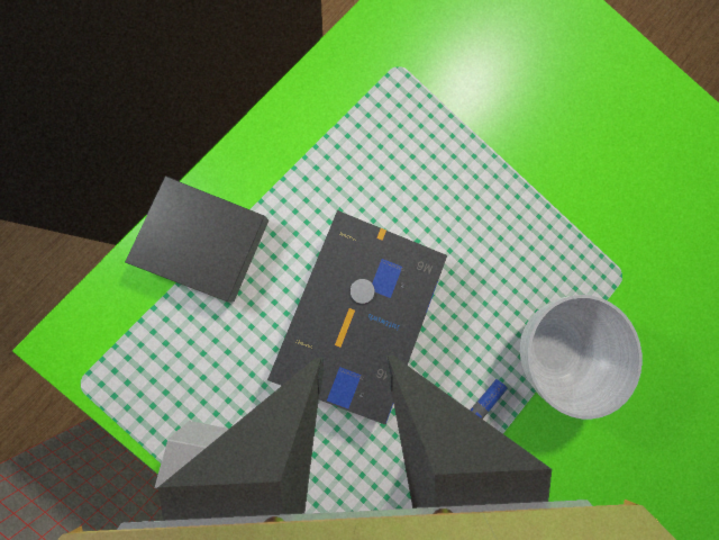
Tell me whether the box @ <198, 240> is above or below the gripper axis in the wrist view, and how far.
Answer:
1.9 inches up
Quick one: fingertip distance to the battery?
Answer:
9.0 inches
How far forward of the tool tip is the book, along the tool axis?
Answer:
5.3 inches
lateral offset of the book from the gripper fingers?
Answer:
0.1 inches to the right
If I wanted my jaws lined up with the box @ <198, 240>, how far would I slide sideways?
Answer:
5.9 inches to the left
